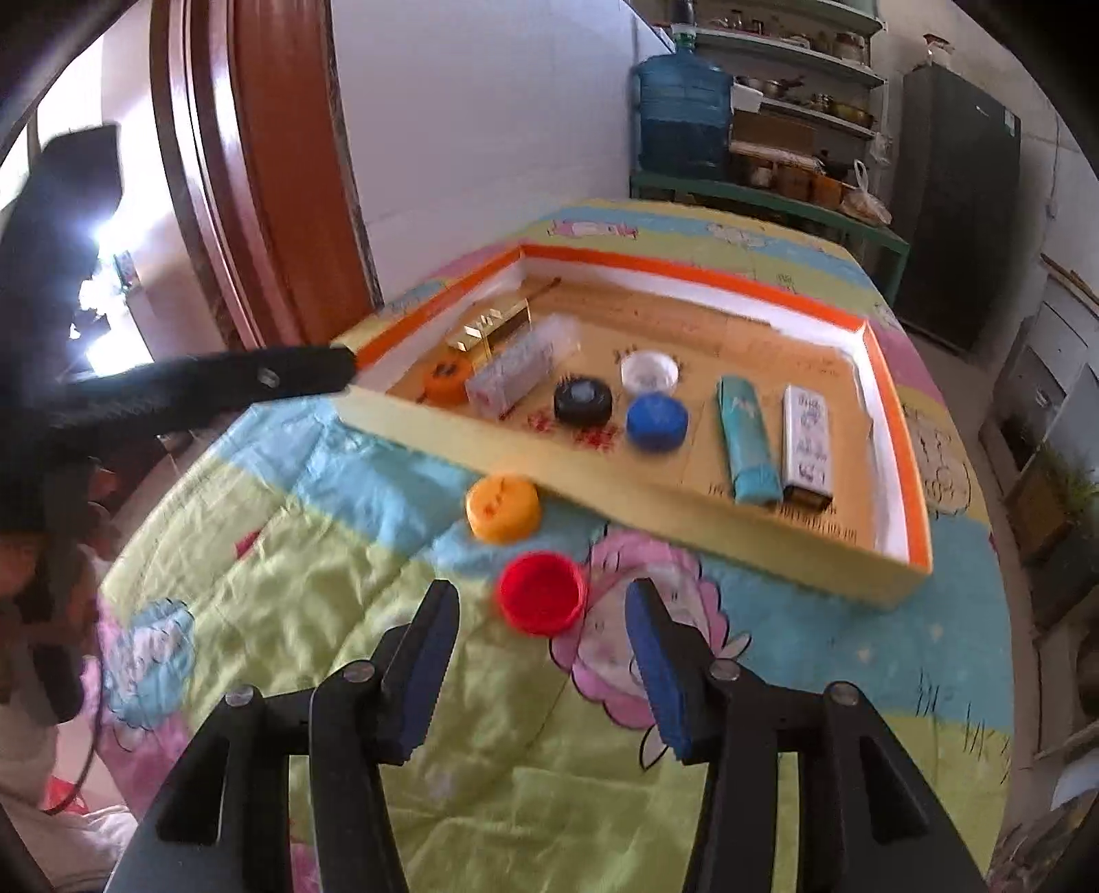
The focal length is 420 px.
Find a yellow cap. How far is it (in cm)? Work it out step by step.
Pixel: (503, 508)
Edges: (466, 518), (539, 499)
Apparent span = √((539 − 466)² + (518 − 499)²) = 75 px
Physical span ≈ 3.0 cm
Depth = focal length × physical span ÷ apparent span = 420 × 3.0 ÷ 75 = 16.8 cm
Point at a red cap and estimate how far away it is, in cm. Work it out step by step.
Pixel: (542, 602)
Edges: (524, 634), (557, 552)
Apparent span = √((557 − 524)² + (634 − 552)²) = 88 px
Physical span ≈ 3.1 cm
Depth = focal length × physical span ÷ apparent span = 420 × 3.1 ÷ 88 = 14.8 cm
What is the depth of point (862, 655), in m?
0.119
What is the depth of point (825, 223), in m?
0.761
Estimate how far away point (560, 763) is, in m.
0.110
